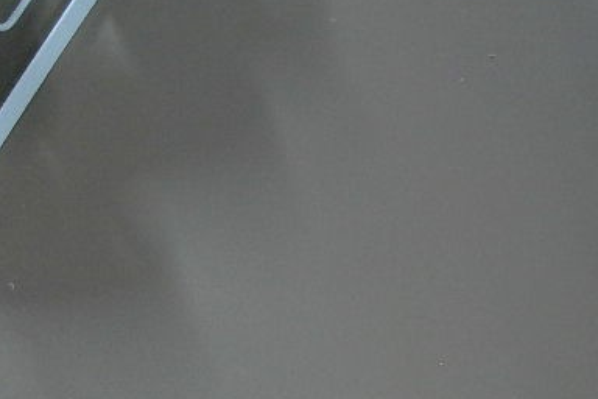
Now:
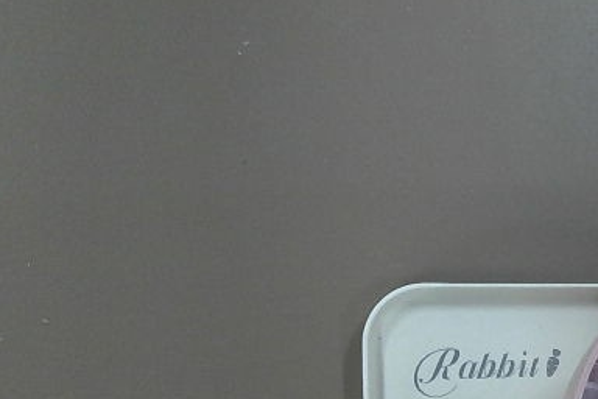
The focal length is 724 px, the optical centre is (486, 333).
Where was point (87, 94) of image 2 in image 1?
out of view
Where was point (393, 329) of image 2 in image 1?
out of view
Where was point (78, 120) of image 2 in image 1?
out of view
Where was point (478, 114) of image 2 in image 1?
out of view
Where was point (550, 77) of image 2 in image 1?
out of view
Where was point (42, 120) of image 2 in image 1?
out of view
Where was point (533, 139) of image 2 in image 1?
out of view
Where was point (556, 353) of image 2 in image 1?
out of view
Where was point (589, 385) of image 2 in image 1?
out of view
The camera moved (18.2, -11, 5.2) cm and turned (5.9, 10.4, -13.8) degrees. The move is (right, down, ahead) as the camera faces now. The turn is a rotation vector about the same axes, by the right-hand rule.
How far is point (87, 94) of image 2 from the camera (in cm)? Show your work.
In image 1: out of view, so can't triangulate
Depth by eye ≈ 38.2 cm
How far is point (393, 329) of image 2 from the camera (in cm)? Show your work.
In image 1: out of view, so can't triangulate
Depth by eye ≈ 40.4 cm
